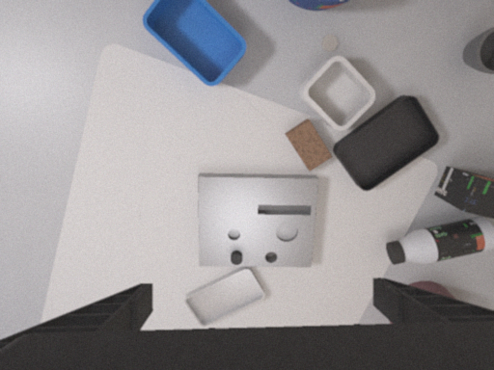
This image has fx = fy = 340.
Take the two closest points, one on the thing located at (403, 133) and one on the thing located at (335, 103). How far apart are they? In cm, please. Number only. 1.5
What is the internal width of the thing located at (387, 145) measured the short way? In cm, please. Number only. 7.0
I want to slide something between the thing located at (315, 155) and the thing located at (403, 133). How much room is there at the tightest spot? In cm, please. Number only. 0.6
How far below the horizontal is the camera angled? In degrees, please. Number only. 73
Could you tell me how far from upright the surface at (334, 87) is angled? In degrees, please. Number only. 90
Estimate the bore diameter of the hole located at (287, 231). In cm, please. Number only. 2.9
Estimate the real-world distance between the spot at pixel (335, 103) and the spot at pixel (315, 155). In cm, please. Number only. 6.7
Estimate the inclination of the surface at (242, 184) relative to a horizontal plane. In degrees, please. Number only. 0
